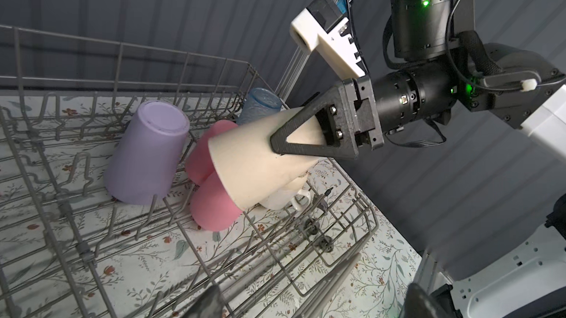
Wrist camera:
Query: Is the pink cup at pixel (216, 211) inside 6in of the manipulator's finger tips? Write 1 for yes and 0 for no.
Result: 0
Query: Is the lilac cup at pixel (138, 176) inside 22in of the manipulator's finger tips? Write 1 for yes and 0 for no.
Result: 1
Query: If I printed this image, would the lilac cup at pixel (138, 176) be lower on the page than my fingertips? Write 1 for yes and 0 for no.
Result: 0
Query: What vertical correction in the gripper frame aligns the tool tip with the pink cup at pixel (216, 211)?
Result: down 5.6in
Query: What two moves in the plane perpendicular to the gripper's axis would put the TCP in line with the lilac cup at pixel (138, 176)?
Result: left 9.0in, down 3.1in
